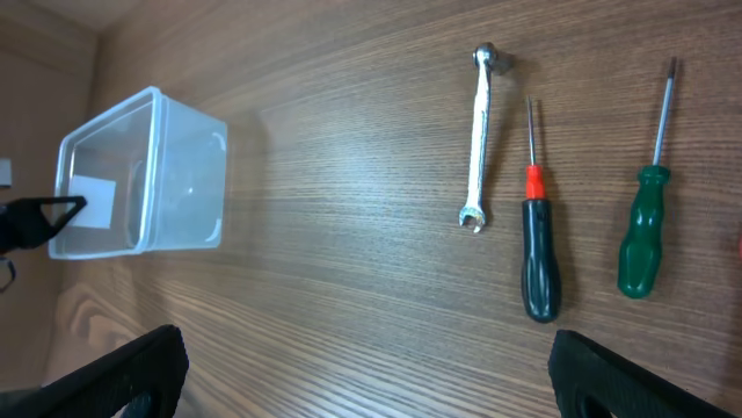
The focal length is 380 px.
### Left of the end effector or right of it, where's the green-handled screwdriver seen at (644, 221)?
Right

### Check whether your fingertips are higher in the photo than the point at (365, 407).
Yes

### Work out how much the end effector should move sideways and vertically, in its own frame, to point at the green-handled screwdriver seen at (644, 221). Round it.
Right: 15 centimetres / down: 2 centimetres

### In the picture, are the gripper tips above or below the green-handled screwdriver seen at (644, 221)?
Below

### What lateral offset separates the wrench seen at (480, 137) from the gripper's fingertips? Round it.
Right: 8 centimetres

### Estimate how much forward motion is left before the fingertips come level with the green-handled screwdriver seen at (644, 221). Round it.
11 centimetres

